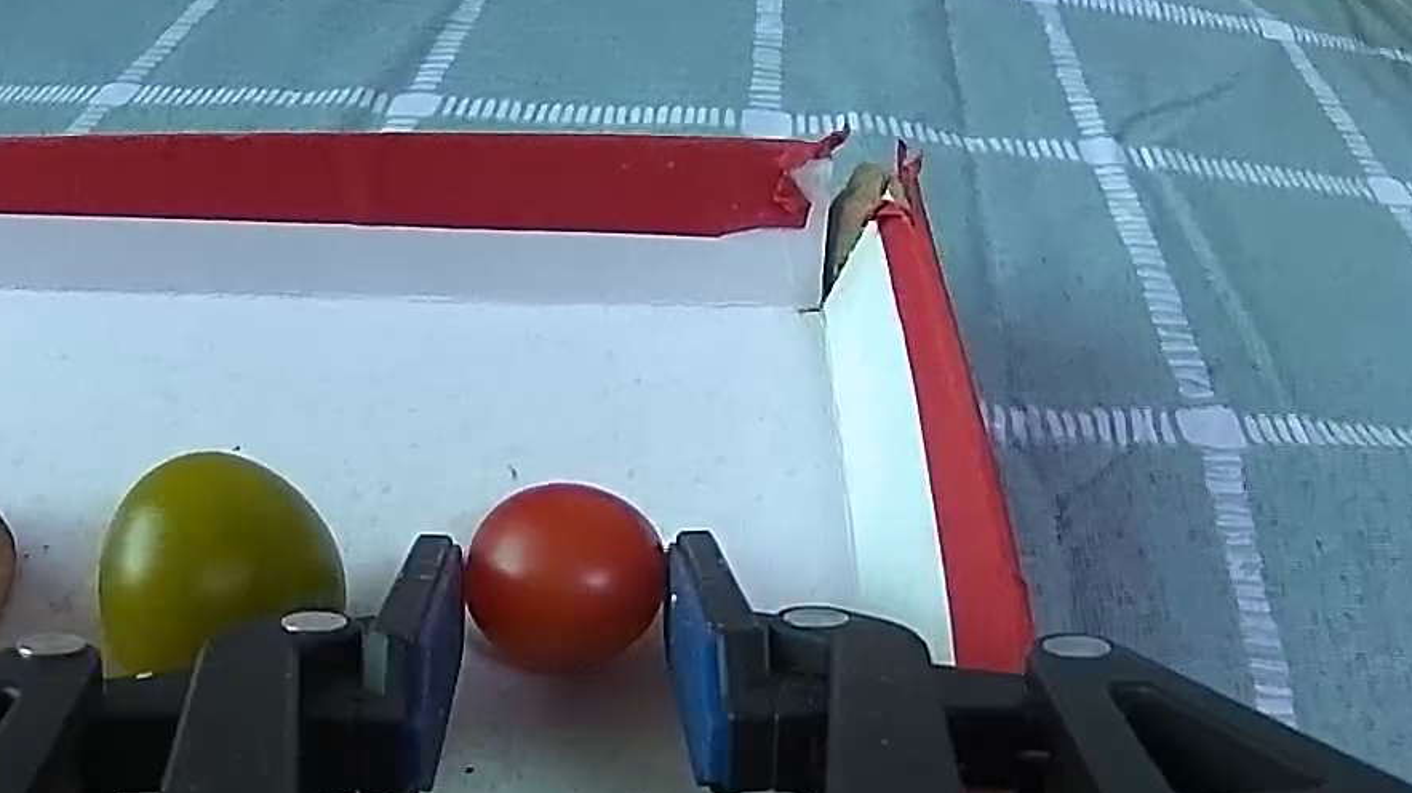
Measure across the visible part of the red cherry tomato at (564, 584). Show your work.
Real size ≈ 2.4 cm
Opposite edges: (557, 676), (572, 483)
Apparent size = √((572 - 557)² + (676 - 483)²) = 194 px
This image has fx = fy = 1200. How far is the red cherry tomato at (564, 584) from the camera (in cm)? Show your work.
Depth = focal length × real size / apparent size = 1200 × 2.4 / 194 = 14.8 cm
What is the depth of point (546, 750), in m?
0.16
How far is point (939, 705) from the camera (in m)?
0.08
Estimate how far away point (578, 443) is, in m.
0.21
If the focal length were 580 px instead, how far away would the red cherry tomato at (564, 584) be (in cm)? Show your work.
Depth = focal length × real size / apparent size = 580 × 2.4 / 194 = 7.2 cm
